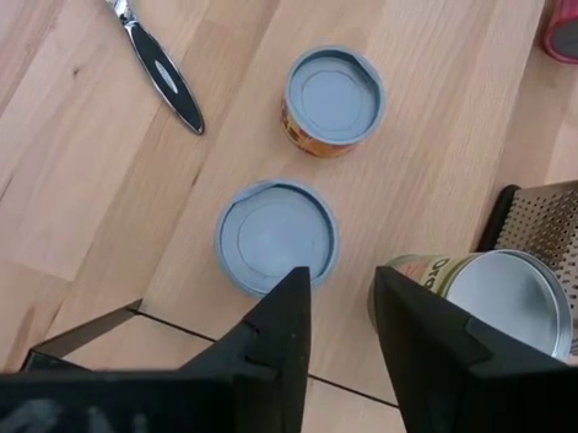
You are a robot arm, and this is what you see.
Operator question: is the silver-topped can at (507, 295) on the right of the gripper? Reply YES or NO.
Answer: YES
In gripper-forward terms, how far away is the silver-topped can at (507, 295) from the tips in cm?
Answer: I'd say 6.5 centimeters.
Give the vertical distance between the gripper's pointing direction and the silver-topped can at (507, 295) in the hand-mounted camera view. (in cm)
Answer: Looks like 4.2 centimeters down.
